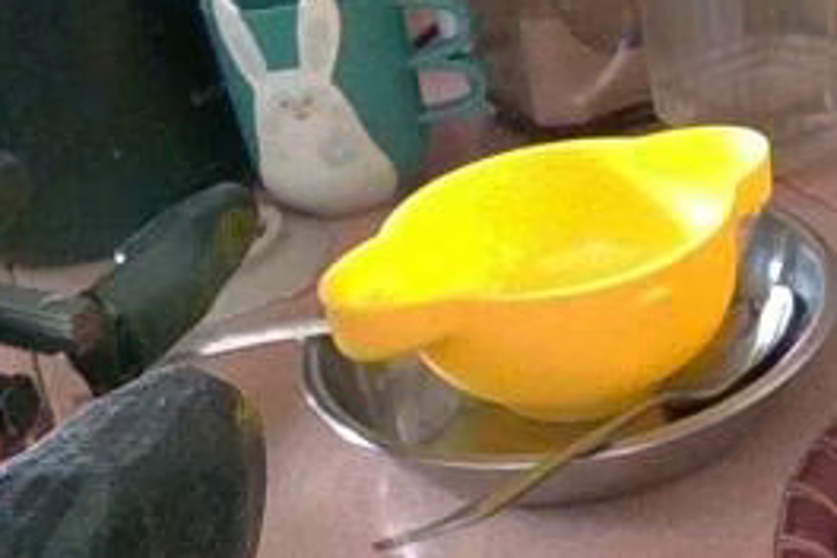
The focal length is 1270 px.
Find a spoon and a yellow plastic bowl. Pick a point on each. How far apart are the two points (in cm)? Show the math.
Spoon: at (756, 331), depth ≈ 37.2 cm
Yellow plastic bowl: at (518, 324), depth ≈ 34.0 cm
Gap across the image ≈ 6.8 cm
Depth gap = 37.2 - 34.0 = 3.2 cm
Straight-line distance = sqrt(gap across the image^2 + depth gap^2) = sqrt(6.8^2 + 3.2^2) = 7.5 cm
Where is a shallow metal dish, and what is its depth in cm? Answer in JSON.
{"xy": [391, 410], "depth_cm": 38.0}
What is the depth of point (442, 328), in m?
0.34
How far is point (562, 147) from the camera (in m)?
0.42
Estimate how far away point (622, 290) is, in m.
0.34
